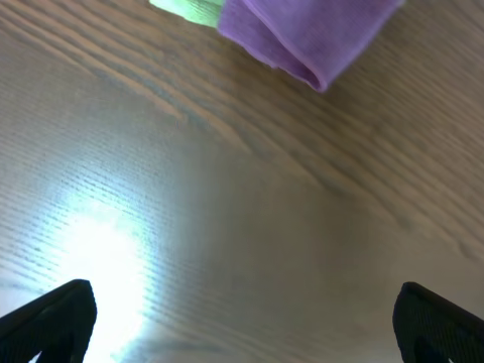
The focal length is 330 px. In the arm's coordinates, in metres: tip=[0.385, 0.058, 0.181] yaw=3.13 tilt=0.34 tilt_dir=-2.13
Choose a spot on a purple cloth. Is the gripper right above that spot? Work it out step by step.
Purple cloth: pixel (307, 35)
Spot straight below the gripper: (199, 183)
Error right in the image ≈ 0.063 m
Error up in the image ≈ 0.107 m
Image right, in the arm's axes = (cos(yaw), sin(yaw)) = (cos(3.13), sin(3.13)) = (-1.000, 0.012)
Image up, in the arm's axes = (-sin(yaw), cos(yaw)) = (-0.012, -1.000)
Move = error right × image right + error up × image up = 0.063 × (-1.000, 0.012) + 0.107 × (-0.012, -1.000) = (-0.064, -0.106) m
New position = tip + move = (0.385, 0.058) + (-0.064, -0.106) = (0.321, -0.048) m
Length of the move = √((-0.064)² + (-0.106)²) = 0.124 m
Lined up (within 0.02 m)? 0.124 ≥ 0.02, so no
